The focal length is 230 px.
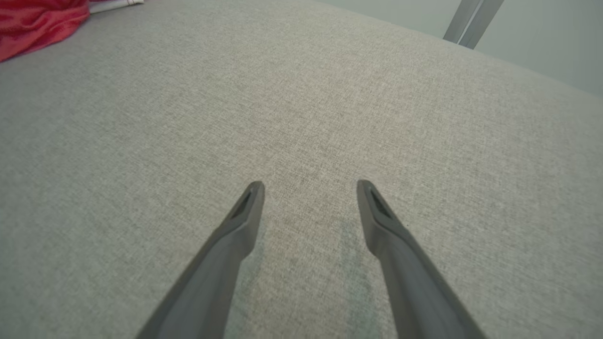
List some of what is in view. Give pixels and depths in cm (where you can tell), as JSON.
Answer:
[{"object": "grey metal post", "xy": [471, 23], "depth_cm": 49.4}, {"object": "red garment", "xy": [38, 19]}]

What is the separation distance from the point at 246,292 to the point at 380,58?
229 millimetres

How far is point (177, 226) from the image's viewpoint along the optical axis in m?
0.125

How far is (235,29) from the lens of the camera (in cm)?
24.4

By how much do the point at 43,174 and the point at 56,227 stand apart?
0.043m

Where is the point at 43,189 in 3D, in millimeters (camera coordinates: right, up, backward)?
(-161, -13, -137)

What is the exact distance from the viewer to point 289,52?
22.1 cm

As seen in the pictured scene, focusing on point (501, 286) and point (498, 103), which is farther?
point (498, 103)

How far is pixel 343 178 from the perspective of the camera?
0.142m

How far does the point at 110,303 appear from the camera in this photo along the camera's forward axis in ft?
0.355

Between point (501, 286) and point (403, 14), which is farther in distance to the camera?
point (403, 14)

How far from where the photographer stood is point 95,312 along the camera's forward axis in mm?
107

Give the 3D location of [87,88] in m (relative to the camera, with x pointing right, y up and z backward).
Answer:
(-0.174, 0.065, -0.183)

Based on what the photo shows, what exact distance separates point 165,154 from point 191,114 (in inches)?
1.42

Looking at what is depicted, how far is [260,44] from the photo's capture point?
22.7cm

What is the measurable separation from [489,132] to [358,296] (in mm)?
159

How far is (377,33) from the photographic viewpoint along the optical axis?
10.61 inches

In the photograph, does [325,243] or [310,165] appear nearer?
[325,243]
